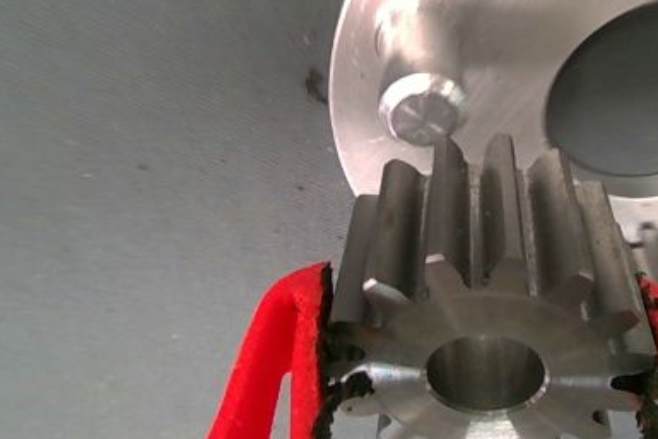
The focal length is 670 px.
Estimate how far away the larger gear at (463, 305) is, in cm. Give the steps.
Real size ≈ 3.7 cm
Opposite edges: (331, 327), (633, 279)
Size in pixels = √((633 − 331)² + (327 − 279)²) = 306 px
Depth = focal length × real size / size in pixels = 670 × 3.7 / 306 = 8.1 cm
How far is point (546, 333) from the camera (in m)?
0.08
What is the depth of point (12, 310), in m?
0.18
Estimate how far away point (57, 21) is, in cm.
13.0
